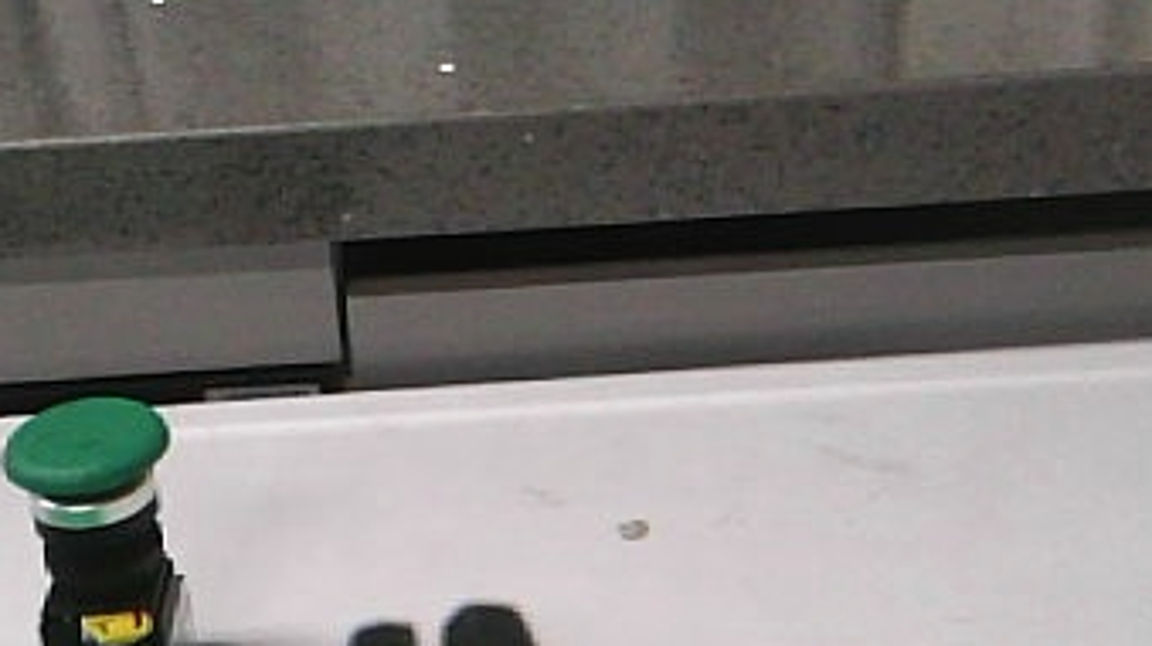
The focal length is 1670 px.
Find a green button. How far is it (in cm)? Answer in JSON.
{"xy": [79, 450], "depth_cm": 38.9}
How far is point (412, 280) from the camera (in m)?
0.557
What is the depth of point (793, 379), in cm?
55.3
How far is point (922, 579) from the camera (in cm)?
45.1
